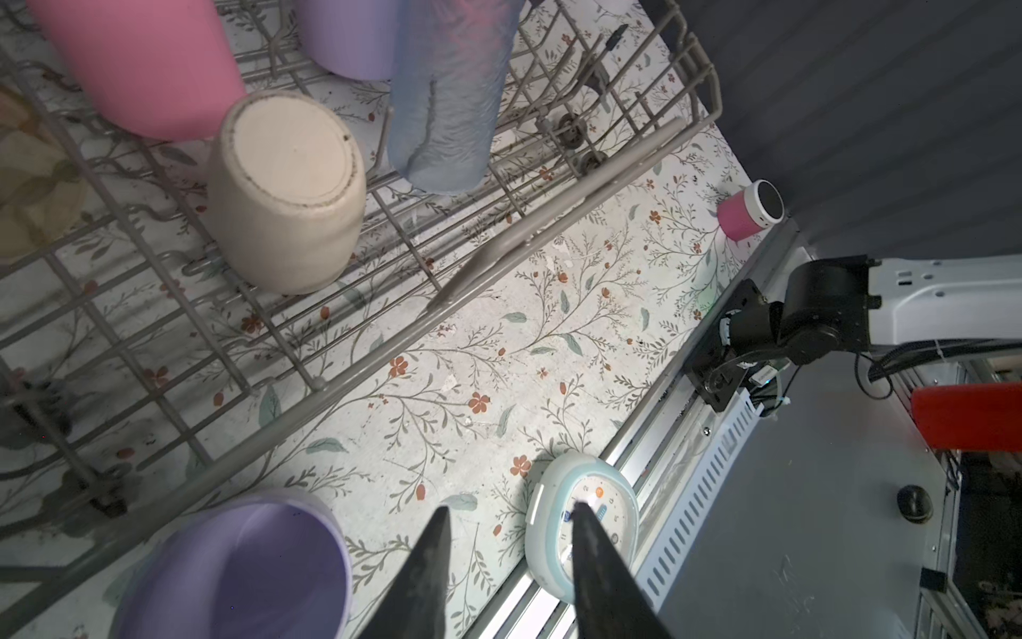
(1) Moving the lilac cup at [250, 575] toward the pink cup at [750, 211]: is that a move to the left or to the right in this view?
Solution: right
(2) in the frame, does the pink cup at [750, 211] sit left or right of the beige cup at [282, 218]?
Solution: right
(3) To bring the lilac cup at [250, 575] over to the pink cup at [750, 211], does the robot need to move it down or up in the image?
Solution: up
(4) Which way does the beige cup at [282, 218] have to go in the picture to reach the lilac cup at [250, 575]? Up or down?
Solution: down
(5) Do you think the pink cup at [750, 211] is too wide for the gripper fingers if they open to 20 mm? Write 1 for yes and 0 for no.
Solution: 1
(6) The pink cup at [750, 211] is fixed. To meet it, should the beige cup at [282, 218] go farther from the camera or closer to the camera? Reply with one of those two words.
Solution: farther
